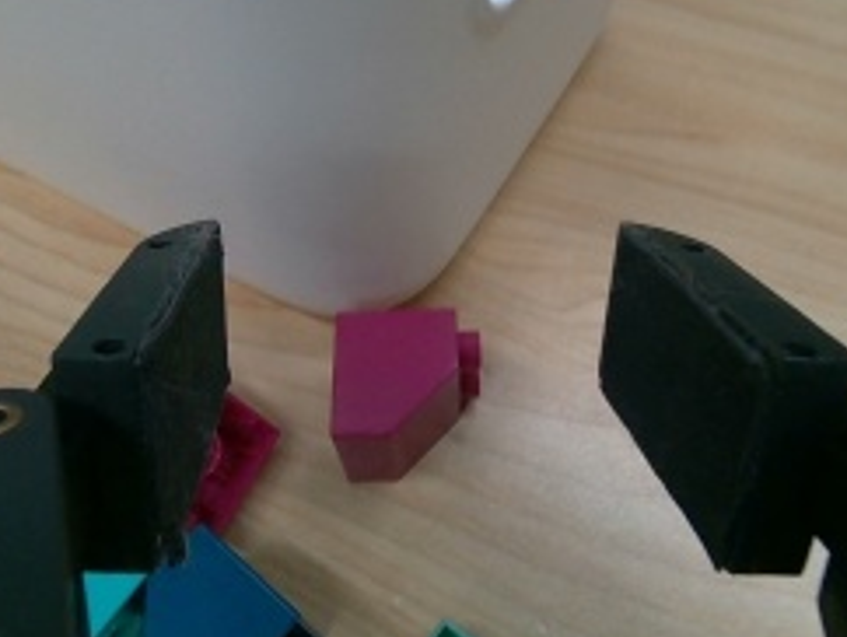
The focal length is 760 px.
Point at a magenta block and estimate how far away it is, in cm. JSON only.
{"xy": [400, 393], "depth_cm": 17.0}
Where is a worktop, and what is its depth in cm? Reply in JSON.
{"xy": [841, 47], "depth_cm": 25.3}
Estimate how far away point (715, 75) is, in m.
0.253
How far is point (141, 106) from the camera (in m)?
0.159
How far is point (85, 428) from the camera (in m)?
0.072
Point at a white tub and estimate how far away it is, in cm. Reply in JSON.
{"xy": [176, 29], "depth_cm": 12.9}
